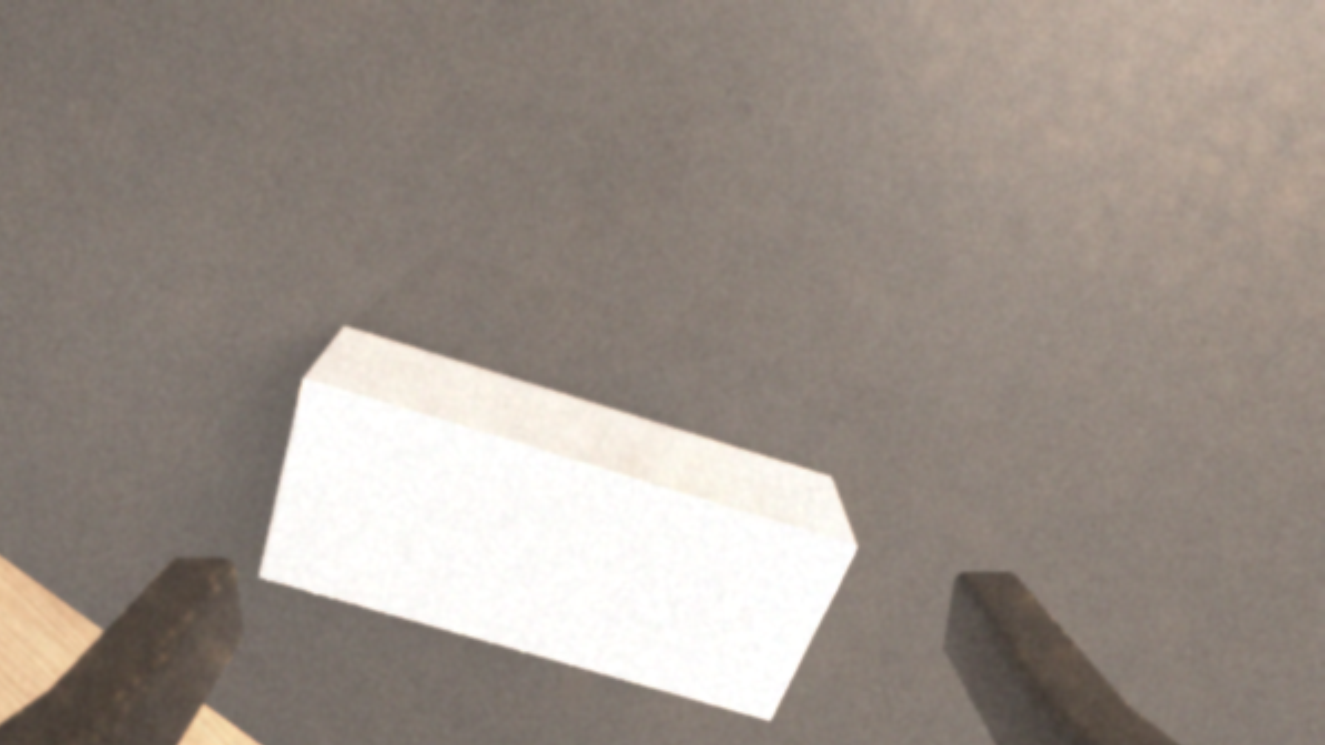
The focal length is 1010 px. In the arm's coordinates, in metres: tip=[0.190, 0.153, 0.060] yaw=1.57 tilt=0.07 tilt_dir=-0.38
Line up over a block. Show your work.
Block: pixel (552, 525)
Going straight down, the gripper lands at: (608, 399)
Error right in the image ≈ -0.009 m
Error up in the image ≈ -0.012 m
Image right, in the arm's axes = (cos(yaw), sin(yaw)) = (cos(1.57), sin(1.57)) = (0.001, 1.000)
Image up, in the arm's axes = (-sin(yaw), cos(yaw)) = (-1.000, 0.001)
Move = error right · image right + error up · image up = -0.009 · (0.001, 1.000) + (-0.012) · (-1.000, 0.001) = (0.012, -0.009) m
Goal = tip + move = (0.190, 0.153) + (0.012, -0.009) = (0.202, 0.144) m
Length of the move = √(0.012² + (-0.009)²) = 0.015 m
Already lined up (within 0.02 m)? 0.015 < 0.02, so yes
